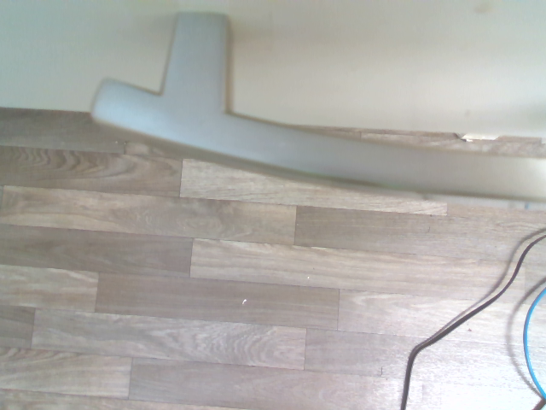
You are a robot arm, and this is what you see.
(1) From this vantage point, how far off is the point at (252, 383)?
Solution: Its depth is about 84.5 cm.
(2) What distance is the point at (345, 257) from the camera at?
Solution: Depth: 86.1 cm.
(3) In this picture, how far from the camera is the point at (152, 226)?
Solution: 87.1 cm or so.
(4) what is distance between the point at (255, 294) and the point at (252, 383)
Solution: Roughly 14.4 cm in a straight line.
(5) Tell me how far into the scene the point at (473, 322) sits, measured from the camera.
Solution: Roughly 84.8 cm from the viewpoint.
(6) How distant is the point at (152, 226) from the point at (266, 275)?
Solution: Close to 20.9 cm.
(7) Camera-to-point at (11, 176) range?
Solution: 88.2 cm or so.
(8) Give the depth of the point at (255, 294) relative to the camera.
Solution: About 85.8 cm.
